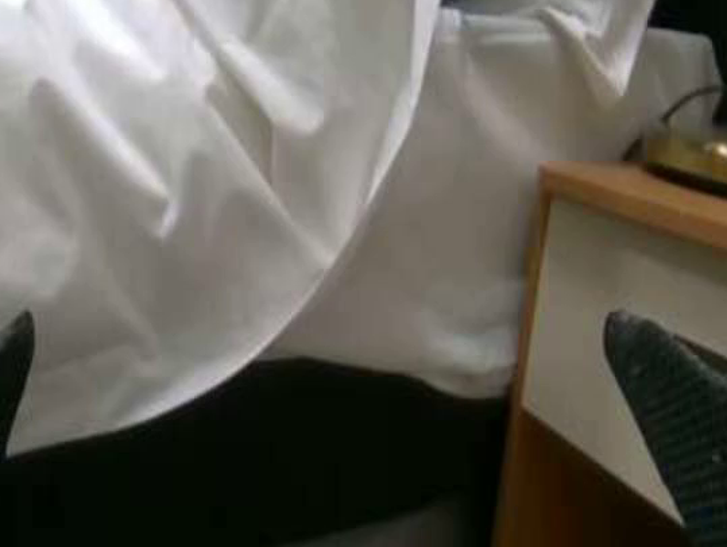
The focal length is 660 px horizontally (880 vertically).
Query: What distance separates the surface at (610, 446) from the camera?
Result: It's about 493mm away.
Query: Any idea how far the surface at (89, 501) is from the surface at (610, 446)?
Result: Around 356mm.
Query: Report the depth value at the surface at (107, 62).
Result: 279mm from the camera.
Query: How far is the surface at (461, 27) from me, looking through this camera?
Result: Estimated at 437mm.
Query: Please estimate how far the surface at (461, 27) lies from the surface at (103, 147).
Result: Roughly 250mm in a straight line.
